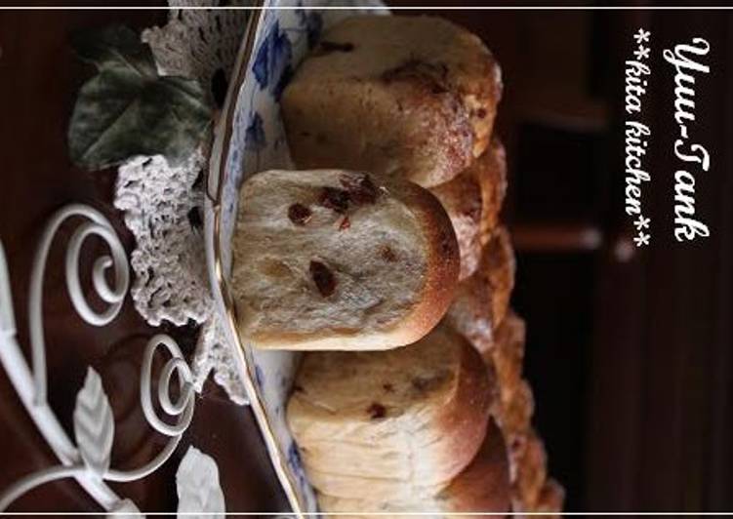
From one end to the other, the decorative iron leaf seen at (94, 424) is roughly 3.8 cm.
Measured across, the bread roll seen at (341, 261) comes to 7.0 cm.
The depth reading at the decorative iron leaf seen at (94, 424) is 64.4 cm.
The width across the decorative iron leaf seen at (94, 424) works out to 1.4 cm.
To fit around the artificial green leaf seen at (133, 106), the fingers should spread 5.8 cm.
